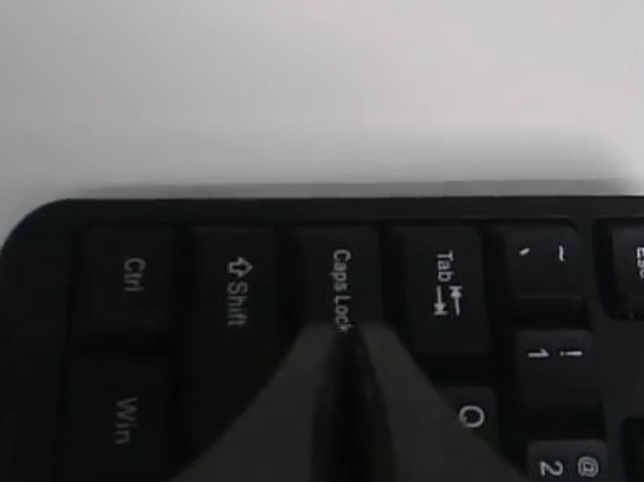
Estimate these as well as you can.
the keyboard at x=574, y=326 lateral offset relative to the gripper - 4 centimeters right
fingertip plane to the key at x=441, y=285 - 3 centimeters
fingers to the keyboard at x=574, y=326 forward along the tool axis - 3 centimeters
the key at x=441, y=285 left-right offset relative to the gripper - 2 centimeters right
